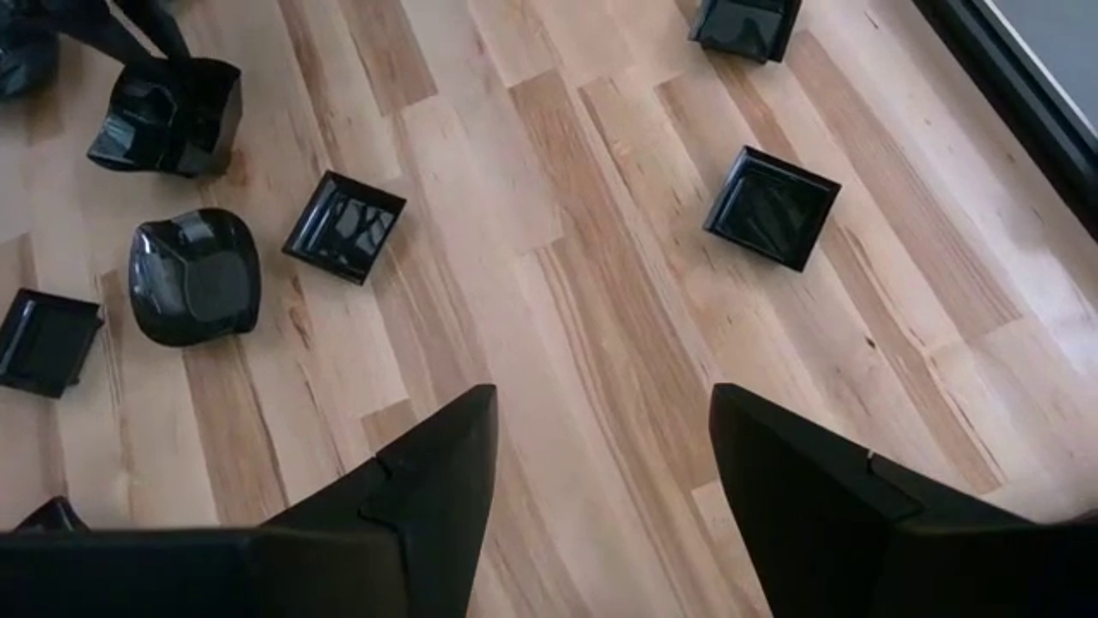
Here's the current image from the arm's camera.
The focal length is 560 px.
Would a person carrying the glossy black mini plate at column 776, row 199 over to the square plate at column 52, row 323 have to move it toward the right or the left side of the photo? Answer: left
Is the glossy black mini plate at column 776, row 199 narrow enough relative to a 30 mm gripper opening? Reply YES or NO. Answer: NO
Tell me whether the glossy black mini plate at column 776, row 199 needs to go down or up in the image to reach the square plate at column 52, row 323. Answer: down
